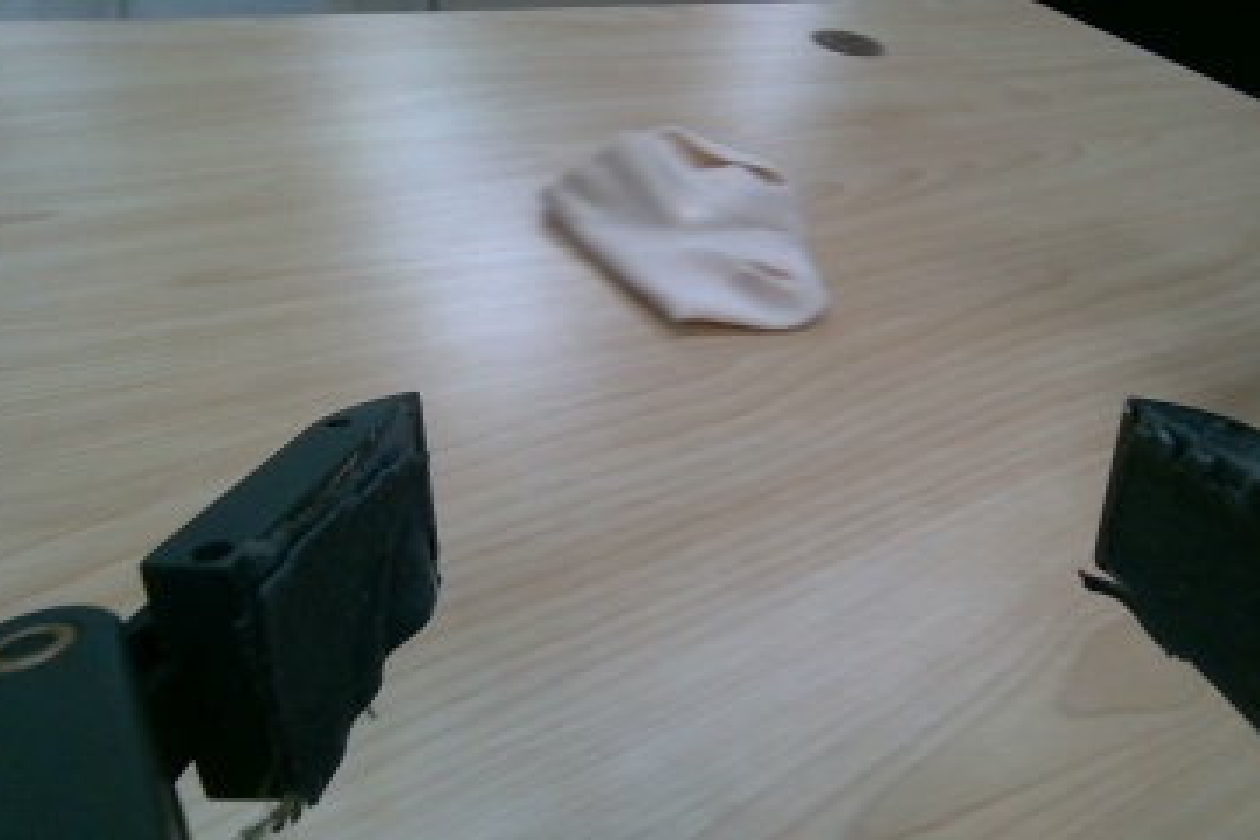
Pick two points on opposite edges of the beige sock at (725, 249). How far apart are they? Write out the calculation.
Physical size ≈ 9.6 cm
Edge pixels: (609, 147), (806, 321)
Size in pixels = √((806 - 609)² + (321 - 147)²) = 263 px
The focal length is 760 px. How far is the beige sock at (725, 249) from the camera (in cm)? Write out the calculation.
Depth = focal length × physical size / size in pixels = 760 × 9.6 / 263 = 27.7 cm
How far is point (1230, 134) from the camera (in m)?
0.462
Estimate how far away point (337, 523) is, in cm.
7.1
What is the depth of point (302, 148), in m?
0.304
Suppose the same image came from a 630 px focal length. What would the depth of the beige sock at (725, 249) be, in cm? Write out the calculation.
Depth = focal length × physical size / size in pixels = 630 × 9.6 / 263 = 23.0 cm
